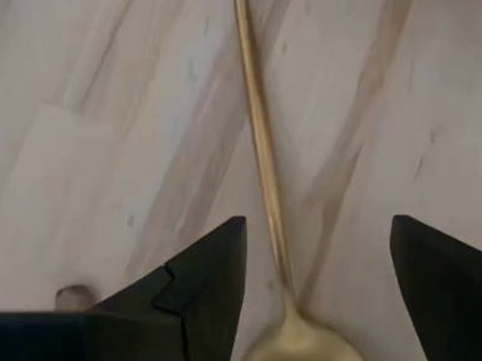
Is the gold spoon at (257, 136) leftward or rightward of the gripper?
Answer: left
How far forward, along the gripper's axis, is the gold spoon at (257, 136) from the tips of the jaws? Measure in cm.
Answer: 5.6
